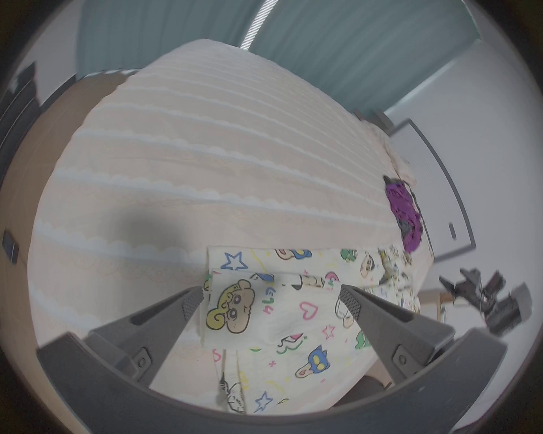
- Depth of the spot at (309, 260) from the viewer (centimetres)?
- approx. 20.4 cm
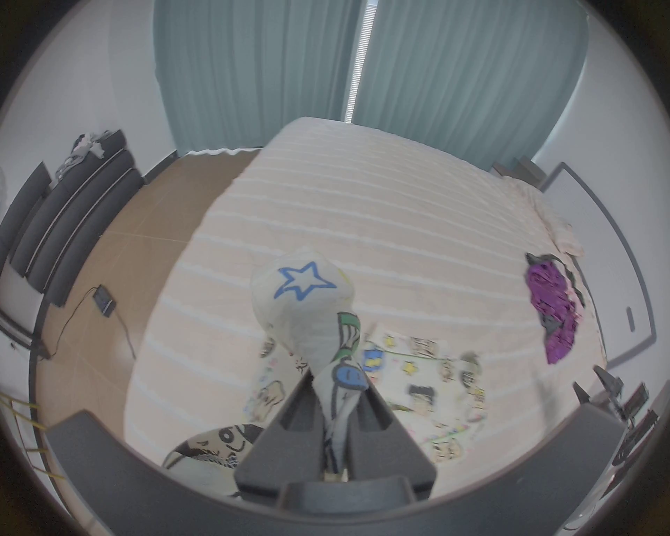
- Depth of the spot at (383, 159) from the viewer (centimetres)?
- approx. 65.5 cm
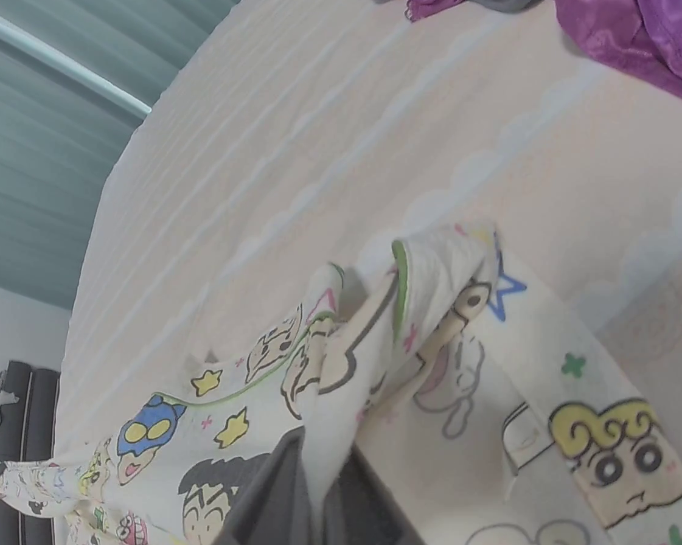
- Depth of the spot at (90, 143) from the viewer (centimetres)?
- approx. 121.0 cm
